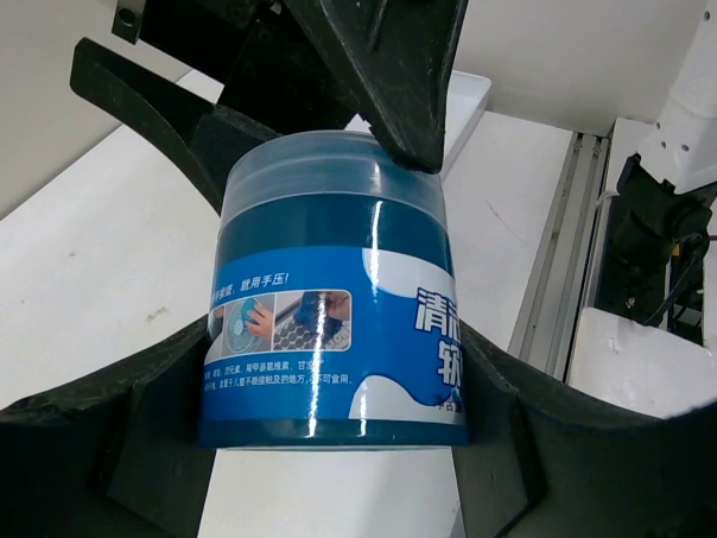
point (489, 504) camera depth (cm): 9.6
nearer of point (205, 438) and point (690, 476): point (690, 476)
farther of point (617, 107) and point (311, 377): point (617, 107)
